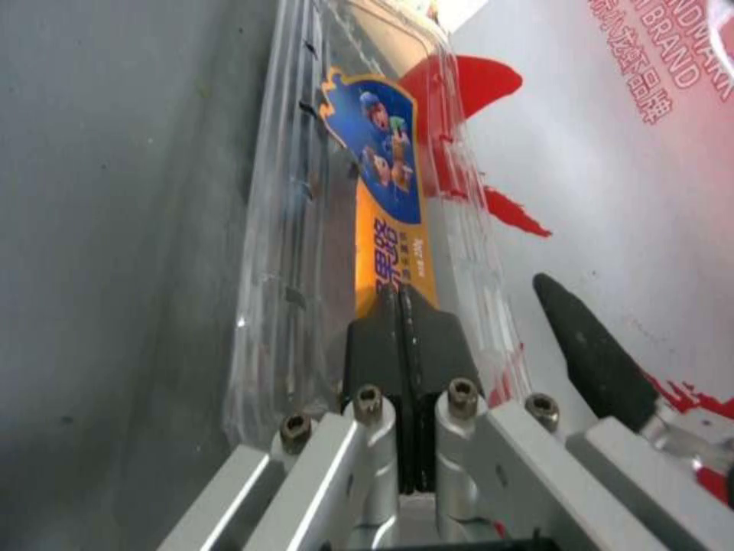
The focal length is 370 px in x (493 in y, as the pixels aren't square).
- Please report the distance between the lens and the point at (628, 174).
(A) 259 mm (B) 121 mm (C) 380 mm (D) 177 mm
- D
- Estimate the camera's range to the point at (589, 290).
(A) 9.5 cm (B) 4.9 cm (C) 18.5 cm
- C
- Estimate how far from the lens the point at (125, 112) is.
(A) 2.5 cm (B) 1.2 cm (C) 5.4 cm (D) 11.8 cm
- D
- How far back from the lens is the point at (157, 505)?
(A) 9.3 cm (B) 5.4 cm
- A
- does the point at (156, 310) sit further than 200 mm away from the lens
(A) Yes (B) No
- B
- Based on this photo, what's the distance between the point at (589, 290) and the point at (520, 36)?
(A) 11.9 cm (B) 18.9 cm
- A
